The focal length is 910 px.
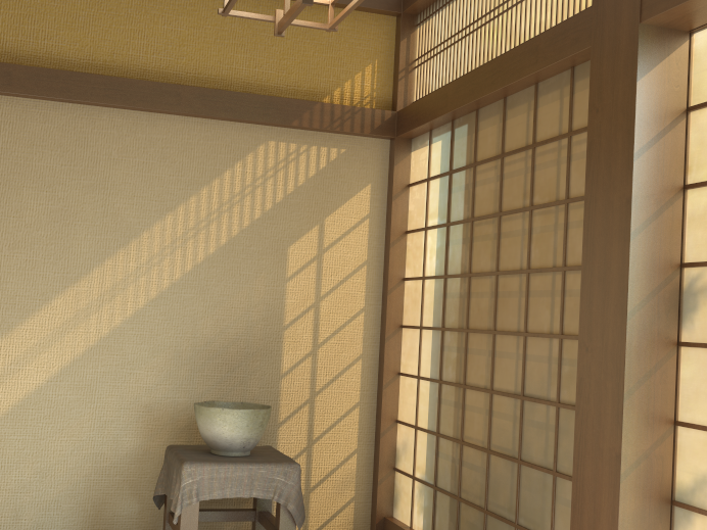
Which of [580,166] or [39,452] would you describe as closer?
[580,166]

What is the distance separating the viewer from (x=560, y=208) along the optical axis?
3.44 m

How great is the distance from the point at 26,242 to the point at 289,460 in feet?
5.35

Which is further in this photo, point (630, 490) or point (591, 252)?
point (591, 252)

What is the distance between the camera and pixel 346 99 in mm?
4839

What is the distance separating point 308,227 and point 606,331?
211 centimetres

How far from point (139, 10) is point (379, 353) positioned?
2.14m

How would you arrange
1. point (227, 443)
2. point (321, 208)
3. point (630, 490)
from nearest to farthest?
point (630, 490), point (227, 443), point (321, 208)

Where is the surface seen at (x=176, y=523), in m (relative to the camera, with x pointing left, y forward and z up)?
(0.75, 3.78, -1.09)

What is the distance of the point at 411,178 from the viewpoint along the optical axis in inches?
191

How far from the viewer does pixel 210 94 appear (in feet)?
14.8

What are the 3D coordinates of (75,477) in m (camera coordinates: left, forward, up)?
(1.35, 4.30, -1.03)

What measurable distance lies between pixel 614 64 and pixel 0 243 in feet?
9.36

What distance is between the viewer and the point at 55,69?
428 centimetres

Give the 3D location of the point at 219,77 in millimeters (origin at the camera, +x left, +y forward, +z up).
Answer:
(686, 4614, 958)

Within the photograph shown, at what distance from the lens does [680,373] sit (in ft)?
9.56

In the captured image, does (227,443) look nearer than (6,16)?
Yes

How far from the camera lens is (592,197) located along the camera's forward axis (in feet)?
10.1

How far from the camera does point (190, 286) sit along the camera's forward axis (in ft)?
14.8

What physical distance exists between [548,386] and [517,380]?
23 cm

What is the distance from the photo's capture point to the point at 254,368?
4.61m

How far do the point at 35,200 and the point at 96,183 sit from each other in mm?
302

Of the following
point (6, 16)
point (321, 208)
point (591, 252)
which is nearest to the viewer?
point (591, 252)
